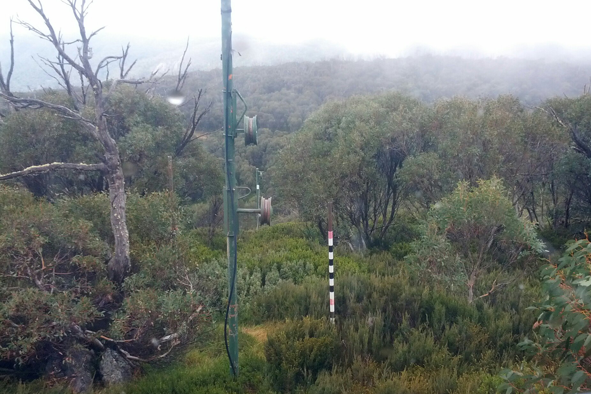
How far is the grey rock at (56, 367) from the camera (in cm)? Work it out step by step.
Edge pixels: (57, 353), (57, 378)
Physical span ≈ 33.9 cm
Span in the image = 378 − 353 = 25 px
Focal length ≈ 420 px
Distance from the camera = focal length × physical span / span in the image = 420 × 33.9 / 25 = 569.5 cm
